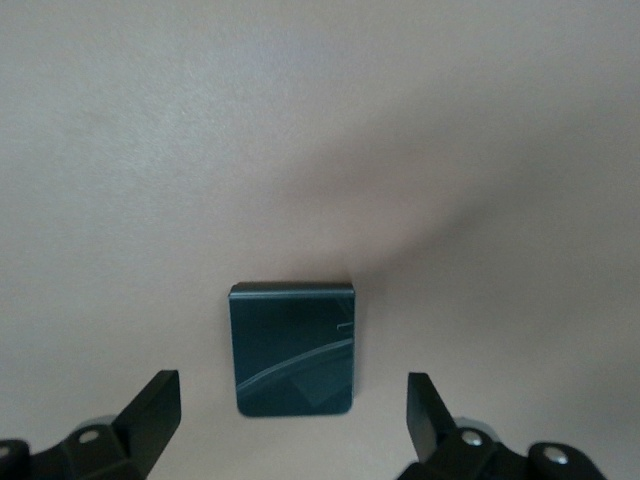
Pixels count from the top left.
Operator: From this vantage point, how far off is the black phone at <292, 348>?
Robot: 22.1 centimetres.
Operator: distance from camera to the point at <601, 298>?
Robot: 23.7 centimetres.
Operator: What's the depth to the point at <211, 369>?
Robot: 24.0 centimetres.
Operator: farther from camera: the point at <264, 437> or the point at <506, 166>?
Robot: The point at <264, 437>.
